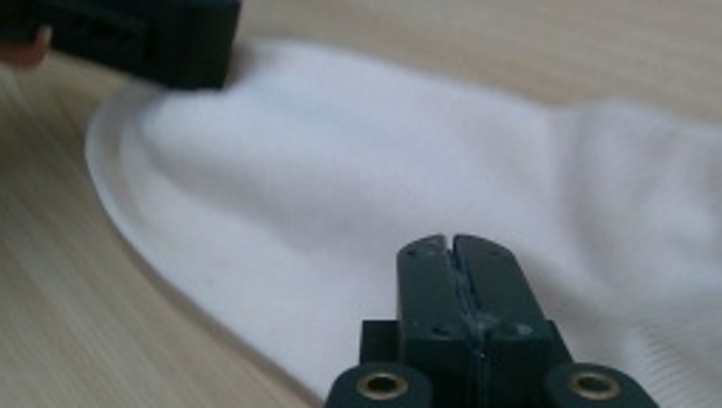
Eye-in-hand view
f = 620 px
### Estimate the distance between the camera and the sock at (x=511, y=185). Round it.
Around 13 centimeters

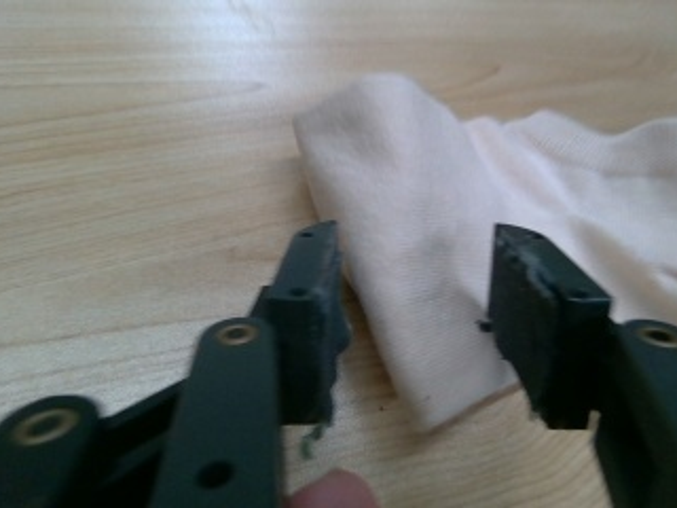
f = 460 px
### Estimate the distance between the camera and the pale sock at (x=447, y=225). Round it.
Around 11 centimeters

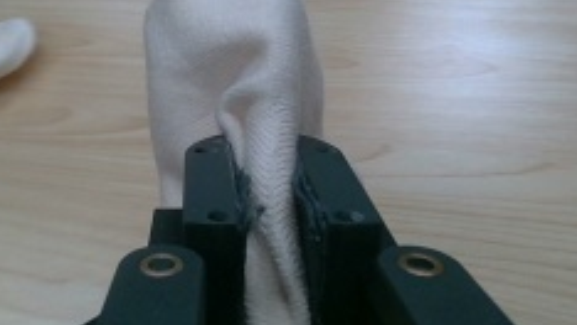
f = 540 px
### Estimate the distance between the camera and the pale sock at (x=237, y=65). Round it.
Around 12 centimeters

